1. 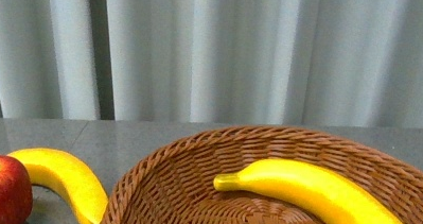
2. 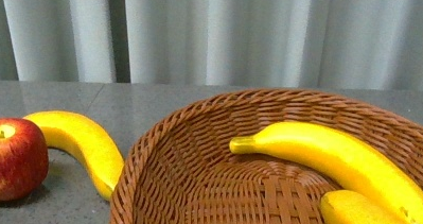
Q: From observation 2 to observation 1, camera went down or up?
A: Up.
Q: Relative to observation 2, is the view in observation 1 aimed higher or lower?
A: Higher.
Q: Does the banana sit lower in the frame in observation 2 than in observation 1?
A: No.
